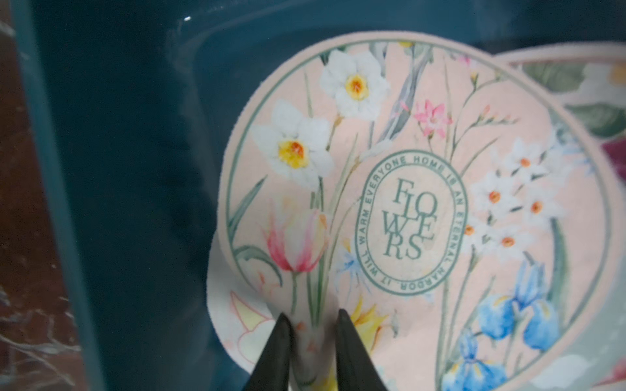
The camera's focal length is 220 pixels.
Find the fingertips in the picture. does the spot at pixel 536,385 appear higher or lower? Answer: lower
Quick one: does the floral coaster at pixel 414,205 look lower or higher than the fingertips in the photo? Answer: higher
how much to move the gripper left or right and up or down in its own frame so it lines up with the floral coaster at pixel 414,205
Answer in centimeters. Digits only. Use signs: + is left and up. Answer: (-4.8, 3.6)
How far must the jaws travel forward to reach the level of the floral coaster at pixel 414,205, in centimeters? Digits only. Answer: 2.8
